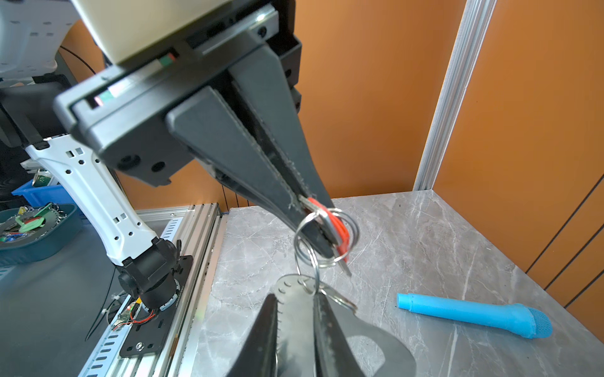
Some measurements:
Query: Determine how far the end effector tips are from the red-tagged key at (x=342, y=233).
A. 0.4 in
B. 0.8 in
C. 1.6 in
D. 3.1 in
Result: C
